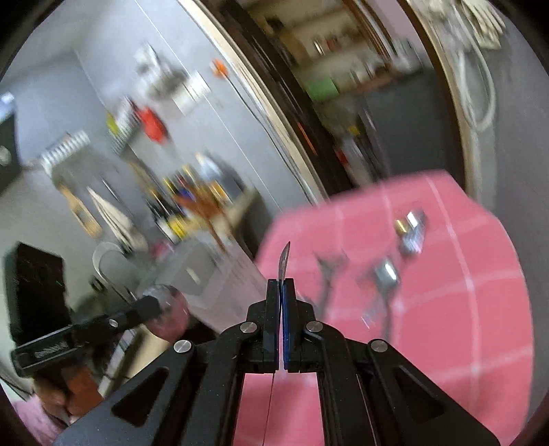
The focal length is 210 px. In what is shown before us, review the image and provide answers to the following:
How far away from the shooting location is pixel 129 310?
0.12m

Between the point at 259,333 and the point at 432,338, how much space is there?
0.22 metres

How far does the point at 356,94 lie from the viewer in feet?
3.18

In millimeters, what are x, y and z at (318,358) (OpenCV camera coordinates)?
(16, 46, 66)

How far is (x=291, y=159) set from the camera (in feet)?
2.58

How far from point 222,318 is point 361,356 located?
0.24m

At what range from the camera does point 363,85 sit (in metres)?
0.94

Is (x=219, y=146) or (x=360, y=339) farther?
(x=219, y=146)

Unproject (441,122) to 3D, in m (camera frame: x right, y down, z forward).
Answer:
(0.868, -0.571, 0.736)

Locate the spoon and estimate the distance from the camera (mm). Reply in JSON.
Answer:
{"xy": [172, 310], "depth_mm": 150}

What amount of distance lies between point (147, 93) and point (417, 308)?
103.0cm

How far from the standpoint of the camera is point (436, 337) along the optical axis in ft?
0.54

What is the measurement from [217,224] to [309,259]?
1.707 ft

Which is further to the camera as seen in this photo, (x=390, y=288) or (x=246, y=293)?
(x=246, y=293)

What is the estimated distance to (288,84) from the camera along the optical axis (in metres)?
1.22

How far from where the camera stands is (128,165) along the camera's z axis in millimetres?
901

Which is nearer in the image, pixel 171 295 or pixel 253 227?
pixel 171 295

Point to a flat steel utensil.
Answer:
[284,261]

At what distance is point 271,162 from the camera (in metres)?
0.81
